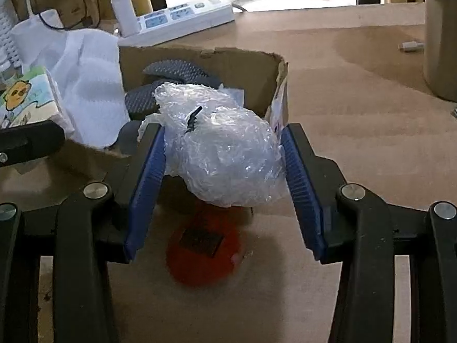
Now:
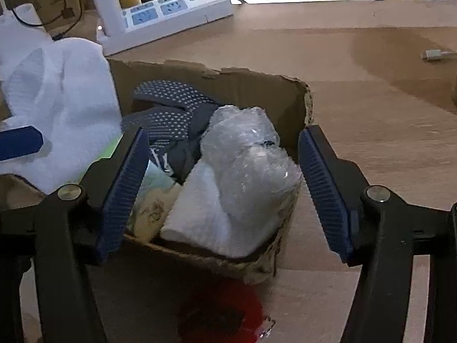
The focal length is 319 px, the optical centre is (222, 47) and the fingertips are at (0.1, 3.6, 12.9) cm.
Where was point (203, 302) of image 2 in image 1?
[187, 227]
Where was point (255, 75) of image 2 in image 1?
[242, 52]
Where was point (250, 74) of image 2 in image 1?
[238, 51]
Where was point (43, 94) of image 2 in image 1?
[61, 63]
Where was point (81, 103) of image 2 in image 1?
[92, 76]
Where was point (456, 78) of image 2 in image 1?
[426, 61]
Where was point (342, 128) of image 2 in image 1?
[319, 104]
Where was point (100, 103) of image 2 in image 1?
[107, 79]
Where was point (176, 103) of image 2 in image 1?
[177, 76]
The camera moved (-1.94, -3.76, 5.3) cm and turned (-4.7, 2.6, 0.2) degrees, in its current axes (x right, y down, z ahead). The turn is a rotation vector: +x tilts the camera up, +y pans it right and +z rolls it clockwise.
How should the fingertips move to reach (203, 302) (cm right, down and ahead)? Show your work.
In image 1: (187, 227)
Lens distortion: too large to triangulate
Estimated depth ≈ 13.1 cm
Right of the camera ≈ -1.1 cm
Down from the camera ≈ 13.8 cm
From the fingertips = (right, down, depth) - fingertips = (-1.1, 13.8, 13.1) - (0.1, 3.6, 12.9) = (-1.2, 10.2, 0.2) cm
Between the fingers? no
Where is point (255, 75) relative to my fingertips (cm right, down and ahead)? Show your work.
In image 1: (242, 52)
Lens distortion: small
Without the rotation = (242, 52) rotated by (4.7, -2.6, -0.2) degrees = (227, 26)
Shift in y = 26 - 75 = -49 px
Pixels from centre = 26 - 47 = -21 px
Depth = (focal length * move down - pixels from centre * move ahead) / shift = (319 * (-3.76) - (-21) * 5.3) / (-49) = (-1199.44 - (-111.3)) / (-49) = -1088.14 / (-49) = 22.2 cm
Right of the camera = (x - centre x) * depth / focal length = (255 - 222) * 22.2 / 319 = 2.3 cm
Down from the camera = (y - centre y) * depth / focal length = (75 - 47) * 22.2 / 319 = 1.9 cm
From the fingertips = (right, down, depth) - fingertips = (2.3, 1.9, 22.2) - (0.1, 3.6, 12.9) = (2.2, -1.7, 9.3) cm
Between the fingers? no
